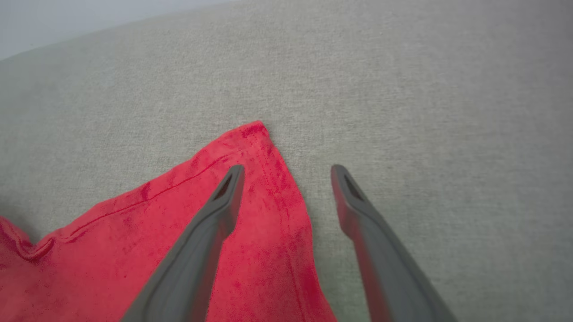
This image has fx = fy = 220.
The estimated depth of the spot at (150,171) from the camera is 18.3 centimetres.
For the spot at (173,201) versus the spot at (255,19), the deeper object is the spot at (255,19).
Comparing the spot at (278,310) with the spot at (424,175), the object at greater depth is the spot at (424,175).
